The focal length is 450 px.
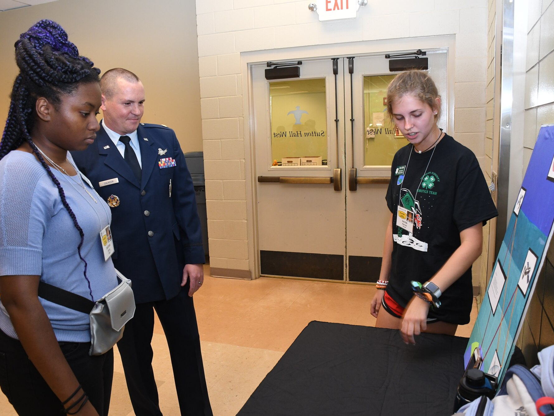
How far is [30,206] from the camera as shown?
42.0 inches

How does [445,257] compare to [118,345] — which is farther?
[118,345]

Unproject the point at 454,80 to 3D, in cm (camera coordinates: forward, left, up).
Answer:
(359, -140, 101)

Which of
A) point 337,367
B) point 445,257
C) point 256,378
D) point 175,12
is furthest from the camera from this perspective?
point 175,12

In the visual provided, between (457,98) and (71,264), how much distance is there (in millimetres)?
3273

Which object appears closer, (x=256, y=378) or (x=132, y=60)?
(x=256, y=378)

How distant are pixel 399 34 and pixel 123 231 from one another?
2.87m

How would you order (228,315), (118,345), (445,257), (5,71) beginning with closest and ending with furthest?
(445,257)
(118,345)
(228,315)
(5,71)

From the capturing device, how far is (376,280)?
405 centimetres

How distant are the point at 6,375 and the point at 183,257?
0.90m

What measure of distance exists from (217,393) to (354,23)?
3.00 meters

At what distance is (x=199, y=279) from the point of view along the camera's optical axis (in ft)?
6.46

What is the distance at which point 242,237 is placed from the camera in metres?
4.34

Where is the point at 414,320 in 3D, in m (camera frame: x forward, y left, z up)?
(1.28, -0.39, -0.32)

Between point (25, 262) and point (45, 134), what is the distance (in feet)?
1.13

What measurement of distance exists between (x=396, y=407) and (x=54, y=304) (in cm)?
88

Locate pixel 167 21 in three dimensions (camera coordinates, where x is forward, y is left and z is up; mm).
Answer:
(4903, 1198, 2046)

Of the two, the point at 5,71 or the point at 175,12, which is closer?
the point at 175,12

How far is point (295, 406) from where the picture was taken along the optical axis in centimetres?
102

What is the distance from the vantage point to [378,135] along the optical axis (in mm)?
3955

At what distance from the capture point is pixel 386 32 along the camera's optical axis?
3662 millimetres

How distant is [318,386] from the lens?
3.61 feet

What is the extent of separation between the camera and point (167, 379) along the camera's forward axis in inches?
101
